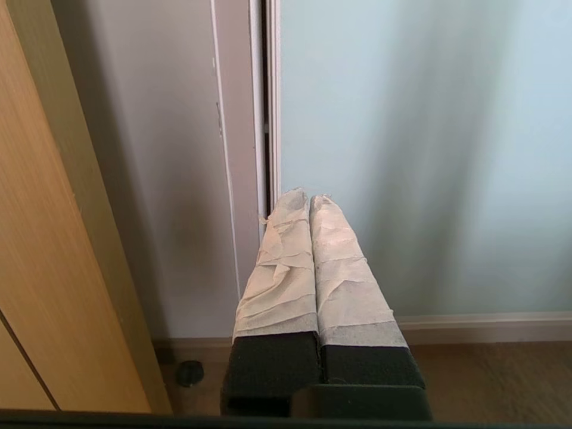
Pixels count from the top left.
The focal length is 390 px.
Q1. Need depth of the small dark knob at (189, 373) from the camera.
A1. ~83.6 centimetres

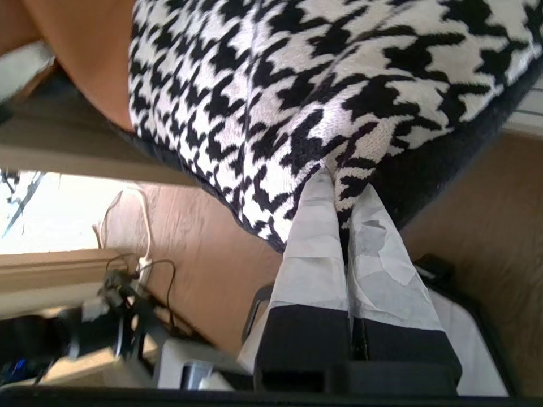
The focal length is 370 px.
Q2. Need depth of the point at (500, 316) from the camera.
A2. ~68.7 centimetres

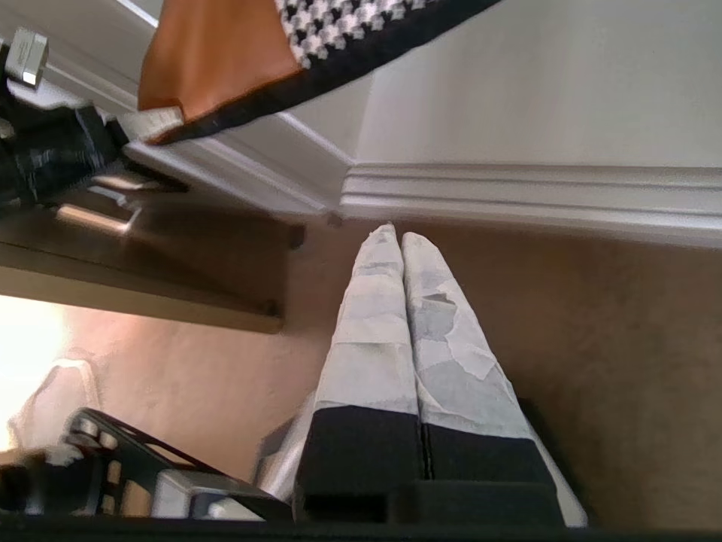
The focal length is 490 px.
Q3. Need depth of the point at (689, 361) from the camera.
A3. ~72.6 centimetres

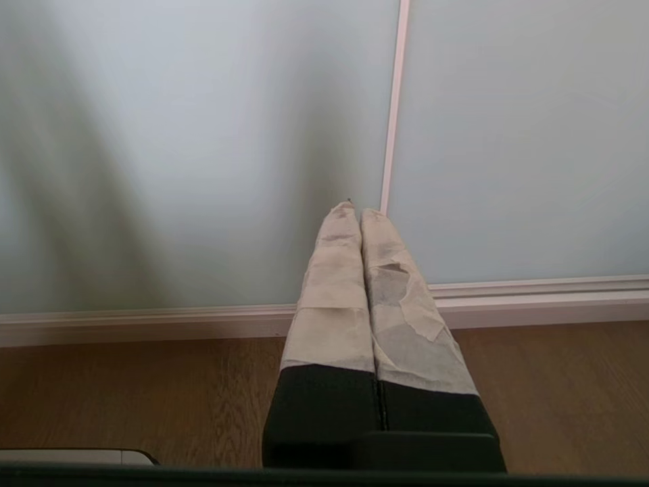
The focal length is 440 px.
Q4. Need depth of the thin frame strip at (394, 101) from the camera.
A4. ~62.8 centimetres

